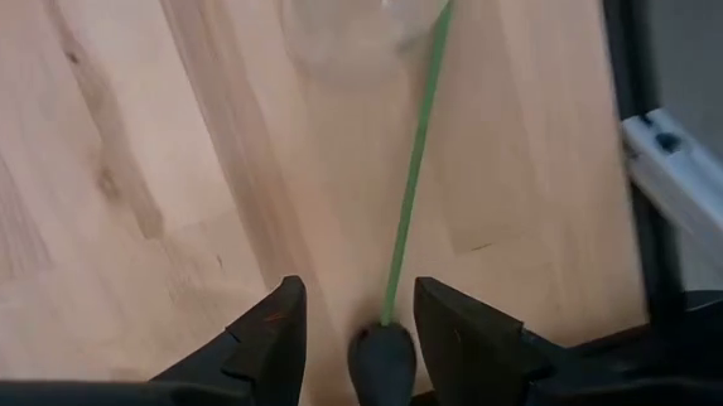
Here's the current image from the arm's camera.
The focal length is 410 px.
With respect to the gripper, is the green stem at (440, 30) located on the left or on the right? right
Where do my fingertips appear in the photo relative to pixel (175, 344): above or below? above
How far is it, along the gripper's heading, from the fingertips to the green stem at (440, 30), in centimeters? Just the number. 10.0
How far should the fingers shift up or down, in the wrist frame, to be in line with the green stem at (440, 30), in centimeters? up by 7.7
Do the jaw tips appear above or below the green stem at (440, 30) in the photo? below
